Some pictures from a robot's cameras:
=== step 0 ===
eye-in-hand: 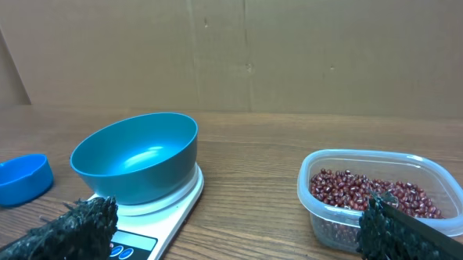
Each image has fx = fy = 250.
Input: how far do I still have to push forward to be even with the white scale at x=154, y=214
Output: ~171 mm
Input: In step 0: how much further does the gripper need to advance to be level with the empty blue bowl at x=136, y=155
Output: ~281 mm
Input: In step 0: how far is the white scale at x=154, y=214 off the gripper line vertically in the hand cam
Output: Down 175 mm
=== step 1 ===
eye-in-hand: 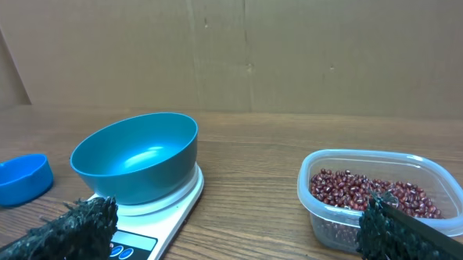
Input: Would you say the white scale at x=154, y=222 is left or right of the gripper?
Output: Left
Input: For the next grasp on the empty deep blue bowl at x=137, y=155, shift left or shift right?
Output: Left
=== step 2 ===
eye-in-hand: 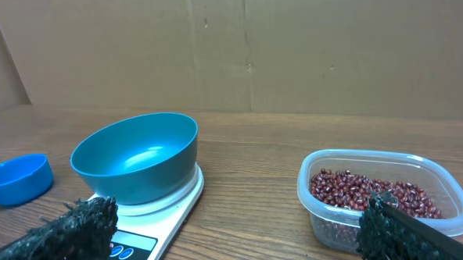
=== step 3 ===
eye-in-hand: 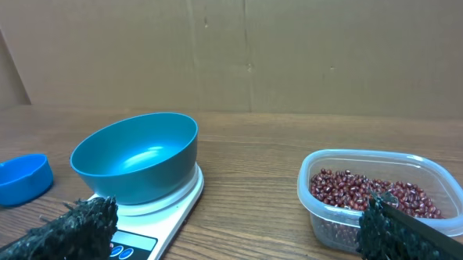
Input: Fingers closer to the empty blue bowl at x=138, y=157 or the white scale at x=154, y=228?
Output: The white scale
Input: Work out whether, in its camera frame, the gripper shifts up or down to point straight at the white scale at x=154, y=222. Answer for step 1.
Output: Down
